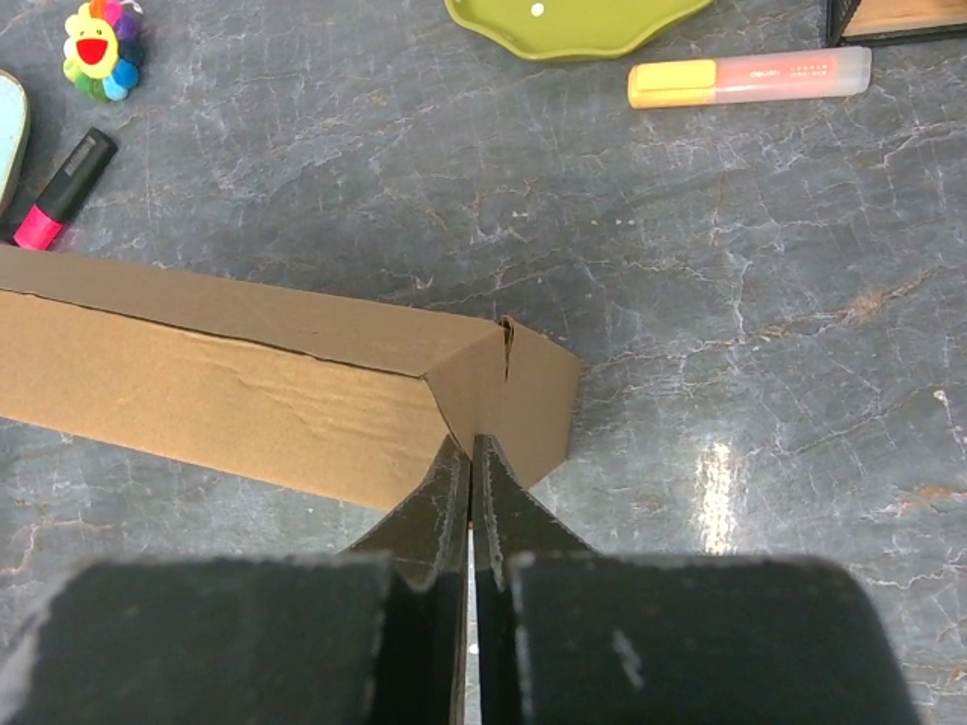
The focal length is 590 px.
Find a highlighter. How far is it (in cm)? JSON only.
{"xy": [834, 71], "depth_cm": 29.4}
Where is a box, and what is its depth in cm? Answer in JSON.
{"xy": [318, 393], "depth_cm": 17.6}
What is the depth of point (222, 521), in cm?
40.7
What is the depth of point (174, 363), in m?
0.193
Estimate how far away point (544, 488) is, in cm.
34.6
